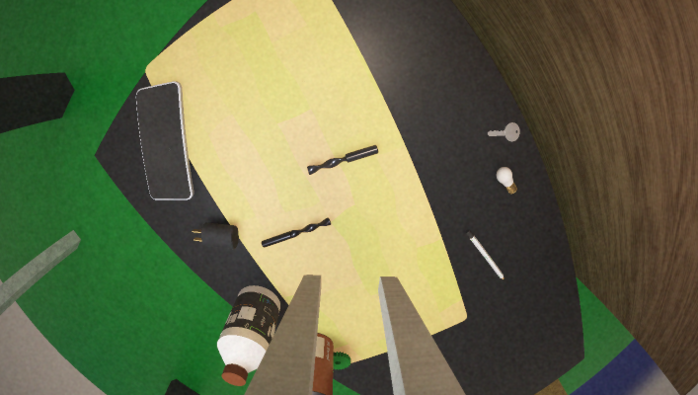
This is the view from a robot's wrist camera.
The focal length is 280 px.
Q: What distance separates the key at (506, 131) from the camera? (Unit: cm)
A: Depth: 31.4 centimetres.
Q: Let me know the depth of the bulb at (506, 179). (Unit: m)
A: 0.317 metres or so.
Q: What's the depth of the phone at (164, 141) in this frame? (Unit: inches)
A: 11.6 inches or so.
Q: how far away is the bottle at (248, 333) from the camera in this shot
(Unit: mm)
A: Roughly 299 millimetres from the viewpoint.
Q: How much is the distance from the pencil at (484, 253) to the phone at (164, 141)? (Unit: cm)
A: I get 46.5 centimetres.
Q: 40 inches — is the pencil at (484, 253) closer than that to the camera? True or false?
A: true
